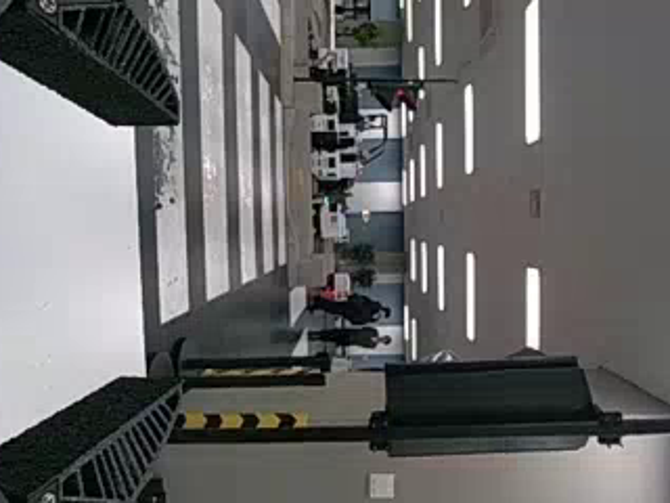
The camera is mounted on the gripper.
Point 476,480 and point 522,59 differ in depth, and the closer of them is point 476,480.
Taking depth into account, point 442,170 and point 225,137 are 567 cm apart.
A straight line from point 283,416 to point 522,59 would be 403 cm long.
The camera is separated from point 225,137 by 374 cm.
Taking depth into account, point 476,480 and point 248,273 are 279 cm apart.
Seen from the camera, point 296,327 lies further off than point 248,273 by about 315 cm.
